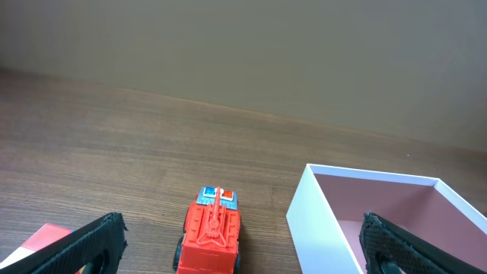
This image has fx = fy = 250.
- Packing a shelf left to right in the order shown in the photo, does the cube at 46,237 go in after or before the red toy truck at 214,231?
- before
- Starting at the cube at 46,237 and applying the offset to the red toy truck at 214,231 twice, on which side of the red toy truck at 214,231 do you land, left or right?
- right
